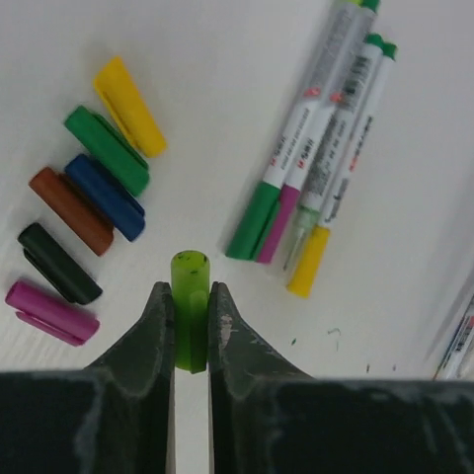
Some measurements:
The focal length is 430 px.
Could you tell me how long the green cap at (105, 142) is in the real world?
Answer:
41 millimetres.
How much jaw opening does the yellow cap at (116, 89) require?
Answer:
14 millimetres.
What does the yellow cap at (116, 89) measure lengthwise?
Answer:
39 millimetres.
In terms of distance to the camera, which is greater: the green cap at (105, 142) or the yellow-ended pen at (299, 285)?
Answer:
The yellow-ended pen.
